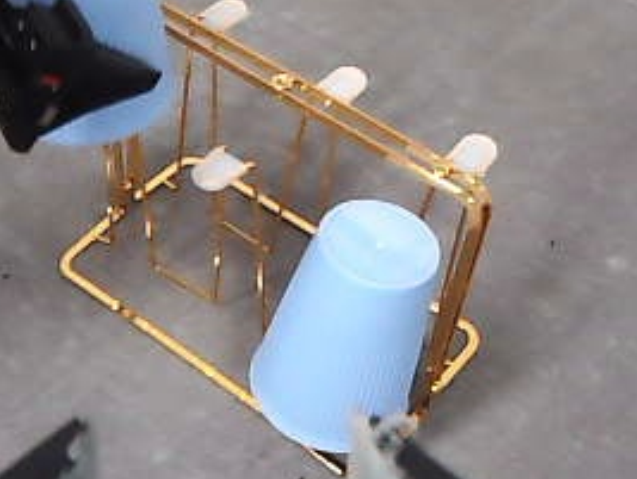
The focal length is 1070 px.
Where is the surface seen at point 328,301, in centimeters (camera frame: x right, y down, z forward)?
(0.4, 2.7, 47.2)

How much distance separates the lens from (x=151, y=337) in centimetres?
60.3

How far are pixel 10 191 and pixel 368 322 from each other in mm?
297

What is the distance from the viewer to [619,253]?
685mm

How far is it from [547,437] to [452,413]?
0.170ft

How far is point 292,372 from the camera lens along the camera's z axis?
504 millimetres

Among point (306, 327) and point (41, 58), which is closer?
point (41, 58)

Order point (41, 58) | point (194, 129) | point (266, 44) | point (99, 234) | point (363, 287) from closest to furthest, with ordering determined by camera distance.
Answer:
point (41, 58), point (363, 287), point (99, 234), point (194, 129), point (266, 44)

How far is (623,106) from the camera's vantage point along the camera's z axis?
777 mm

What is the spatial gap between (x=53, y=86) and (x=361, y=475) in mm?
314

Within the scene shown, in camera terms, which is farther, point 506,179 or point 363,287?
point 506,179

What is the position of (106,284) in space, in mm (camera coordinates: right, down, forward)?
(-125, 27, 624)

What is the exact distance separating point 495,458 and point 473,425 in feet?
0.07

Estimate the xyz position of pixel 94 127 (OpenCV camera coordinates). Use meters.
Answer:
(-0.101, -0.050, 0.477)

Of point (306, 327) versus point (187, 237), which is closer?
point (306, 327)

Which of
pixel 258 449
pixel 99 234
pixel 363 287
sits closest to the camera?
pixel 363 287

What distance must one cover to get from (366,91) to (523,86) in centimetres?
11.4

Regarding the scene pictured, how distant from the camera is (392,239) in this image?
480mm

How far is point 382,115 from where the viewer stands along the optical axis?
2.441ft

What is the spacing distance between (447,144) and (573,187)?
0.284 ft

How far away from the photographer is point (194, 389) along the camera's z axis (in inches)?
23.05

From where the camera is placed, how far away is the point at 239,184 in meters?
0.68

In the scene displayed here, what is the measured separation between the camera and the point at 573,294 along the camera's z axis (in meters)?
0.66
